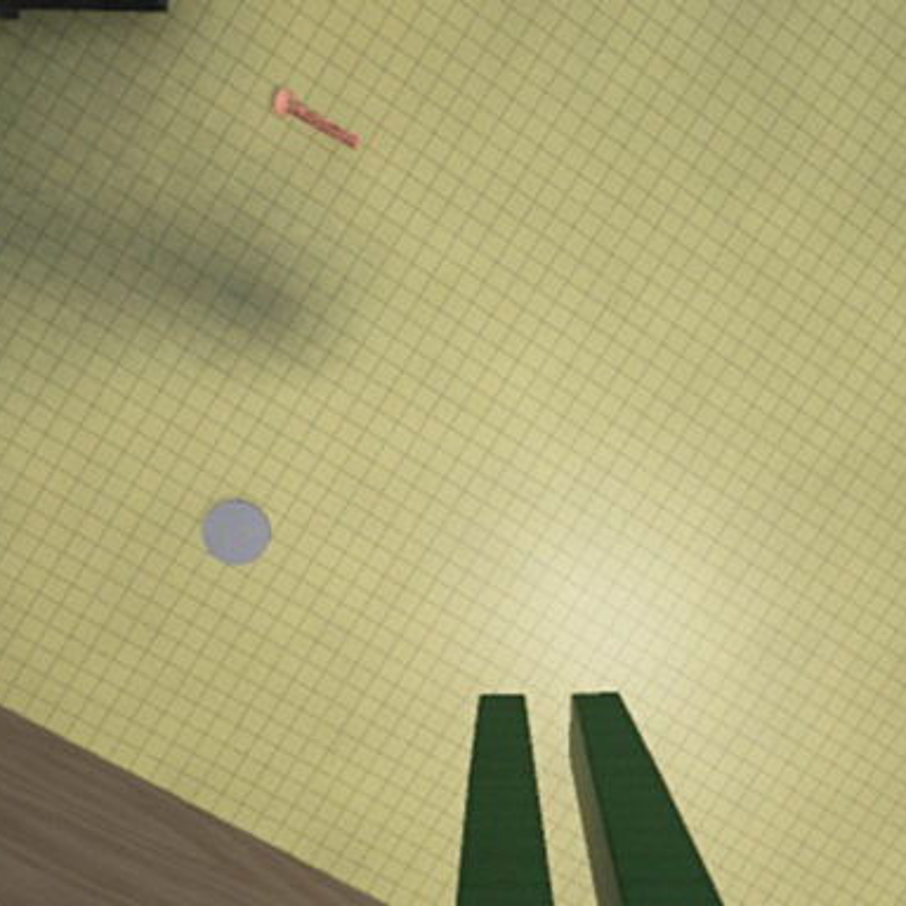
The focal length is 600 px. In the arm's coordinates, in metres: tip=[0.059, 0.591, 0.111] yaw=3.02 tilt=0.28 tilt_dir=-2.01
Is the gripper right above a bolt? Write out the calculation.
Bolt: at (312, 119)
Where the gripper would land: (462, 519)
Offset right in the picture ≈ -0.052 m
Offset up in the picture ≈ 0.150 m
Picture right, in the arm's axes = (cos(yaw), sin(yaw)) = (cos(3.02), sin(3.02)) = (-0.993, 0.121)
Picture up, in the arm's axes = (-sin(yaw), cos(yaw)) = (-0.121, -0.993)
Move = offset right × picture right + offset up × picture up = -0.052 × (-0.993, 0.121) + 0.150 × (-0.121, -0.993) = (0.033, -0.155) m
Goal = tip + move = (0.059, 0.591) + (0.033, -0.155) = (0.092, 0.436) m
Distance to move = √(0.033² + (-0.155)²) = 0.158 m
Lined up (within 0.02 m)? 0.158 ≥ 0.02, so no
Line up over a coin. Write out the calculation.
Coin: at (237, 532)
Where the gripper would land: (462, 519)
Offset right in the picture ≈ -0.088 m
Offset up in the picture ≈ -0.001 m
Picture right, in the arm's axes = (cos(yaw), sin(yaw)) = (cos(3.02), sin(3.02)) = (-0.993, 0.121)
Picture up, in the arm's axes = (-sin(yaw), cos(yaw)) = (-0.121, -0.993)
Move = offset right × picture right + offset up × picture up = -0.088 × (-0.993, 0.121) + (-0.001) × (-0.121, -0.993) = (0.088, -0.010) m
Goal = tip + move = (0.059, 0.591) + (0.088, -0.010) = (0.147, 0.581) m
Distance to move = √(0.088² + (-0.010)²) = 0.089 m
Lined up before the move (within 0.02 m)? 0.089 ≥ 0.02, so no
